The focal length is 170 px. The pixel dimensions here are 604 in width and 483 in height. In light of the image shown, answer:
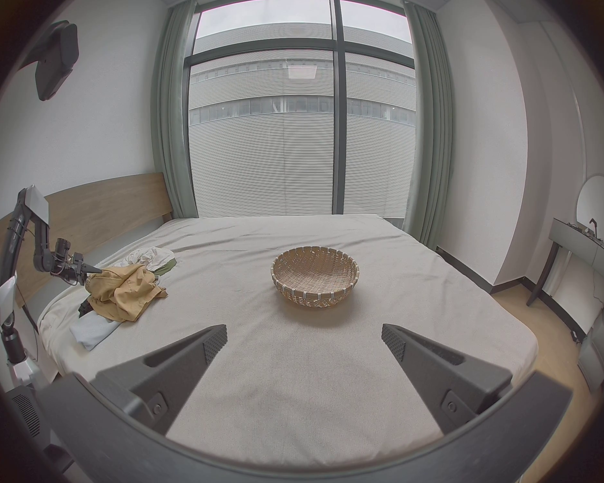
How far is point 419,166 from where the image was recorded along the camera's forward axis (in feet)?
3.997

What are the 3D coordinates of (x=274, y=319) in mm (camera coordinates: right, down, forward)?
(-74, 208, 418)

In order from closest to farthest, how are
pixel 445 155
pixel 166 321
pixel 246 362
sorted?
1. pixel 246 362
2. pixel 166 321
3. pixel 445 155

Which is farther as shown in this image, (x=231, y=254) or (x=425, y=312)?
(x=231, y=254)

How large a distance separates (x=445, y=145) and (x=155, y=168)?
8.893 feet

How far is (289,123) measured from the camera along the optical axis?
1.293 m

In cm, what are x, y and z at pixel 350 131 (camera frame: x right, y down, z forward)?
(40.8, -92.6, 123.3)

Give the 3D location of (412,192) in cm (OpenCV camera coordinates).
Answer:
(101.4, -44.7, 132.8)

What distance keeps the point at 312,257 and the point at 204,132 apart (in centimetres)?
156.2

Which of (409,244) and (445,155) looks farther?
(445,155)

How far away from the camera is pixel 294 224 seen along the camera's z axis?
1.194 m

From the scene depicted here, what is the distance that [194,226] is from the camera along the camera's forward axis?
1170mm

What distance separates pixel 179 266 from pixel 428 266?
113.0cm

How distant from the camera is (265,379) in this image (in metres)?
0.270

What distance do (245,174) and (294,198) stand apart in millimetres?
498

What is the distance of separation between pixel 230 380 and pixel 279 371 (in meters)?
0.106

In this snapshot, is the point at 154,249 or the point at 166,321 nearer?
the point at 166,321

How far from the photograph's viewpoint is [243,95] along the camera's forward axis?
116.2cm

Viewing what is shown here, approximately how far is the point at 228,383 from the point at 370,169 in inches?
63.59

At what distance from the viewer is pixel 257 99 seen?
1.189 meters

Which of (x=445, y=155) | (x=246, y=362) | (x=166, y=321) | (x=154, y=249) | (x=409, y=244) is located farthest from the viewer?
(x=445, y=155)

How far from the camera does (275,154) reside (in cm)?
138.8

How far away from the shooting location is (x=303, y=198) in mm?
1548
